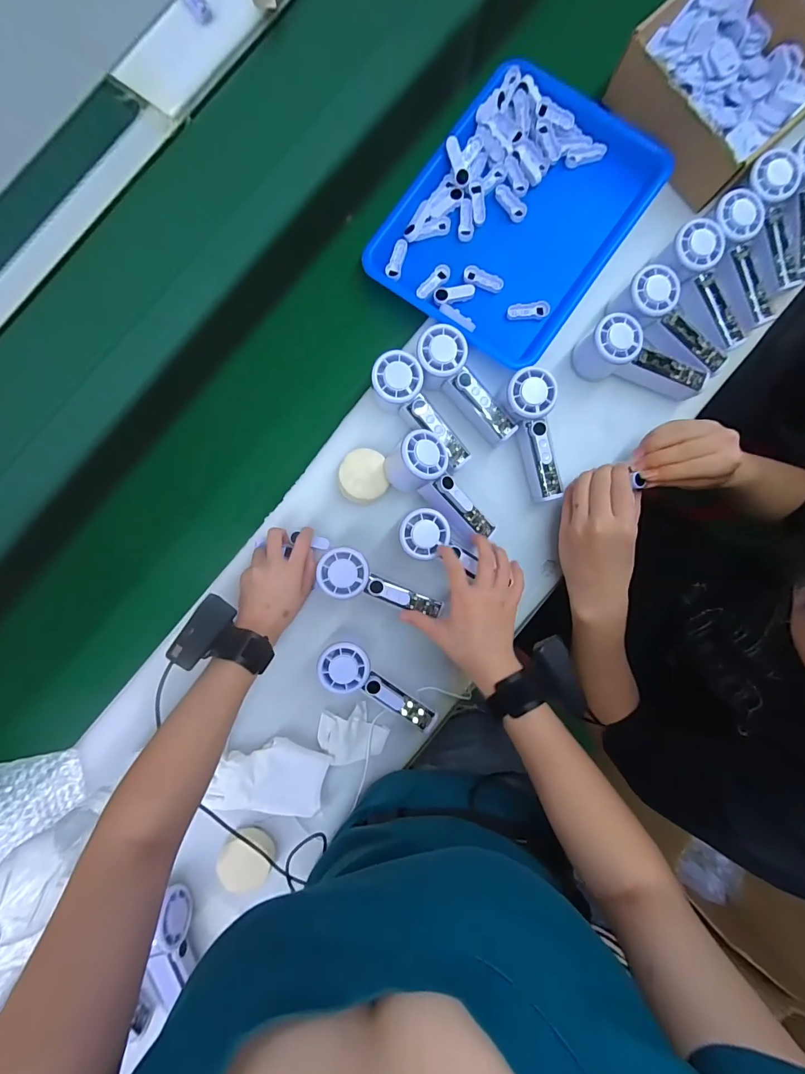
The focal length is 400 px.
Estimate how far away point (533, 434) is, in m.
0.457
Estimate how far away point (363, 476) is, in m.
0.476
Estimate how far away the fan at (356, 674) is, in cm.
45.6
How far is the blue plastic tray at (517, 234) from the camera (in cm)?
49.7
